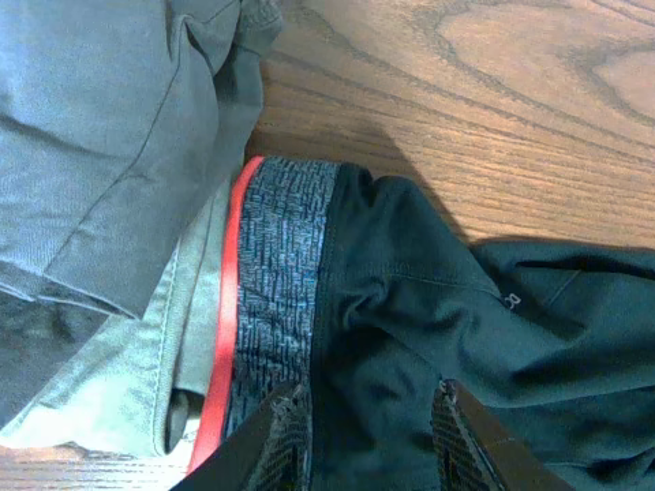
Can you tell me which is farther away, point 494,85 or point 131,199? Point 494,85, it's more distant.
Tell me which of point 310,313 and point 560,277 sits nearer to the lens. Point 310,313, I think.
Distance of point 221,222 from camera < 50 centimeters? Yes.
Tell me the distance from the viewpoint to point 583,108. 27.7 centimeters from the camera.
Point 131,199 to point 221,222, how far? The distance is about 6.0 centimeters.
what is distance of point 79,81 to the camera 16.1 centimeters, roughly.
